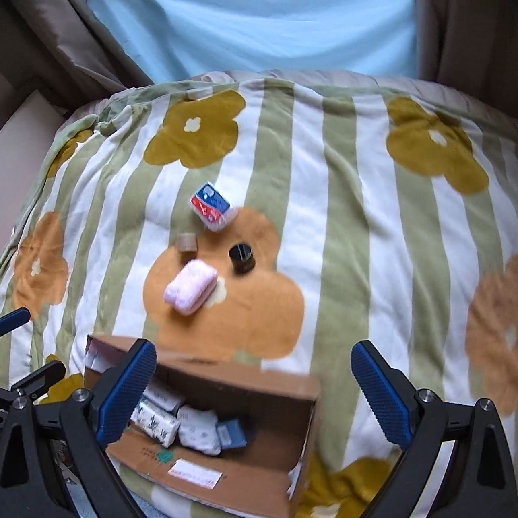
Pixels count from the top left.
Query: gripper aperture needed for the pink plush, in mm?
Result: 54mm
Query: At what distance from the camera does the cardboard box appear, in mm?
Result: 220mm
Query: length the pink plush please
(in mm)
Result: 78mm
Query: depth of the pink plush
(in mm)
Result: 333mm
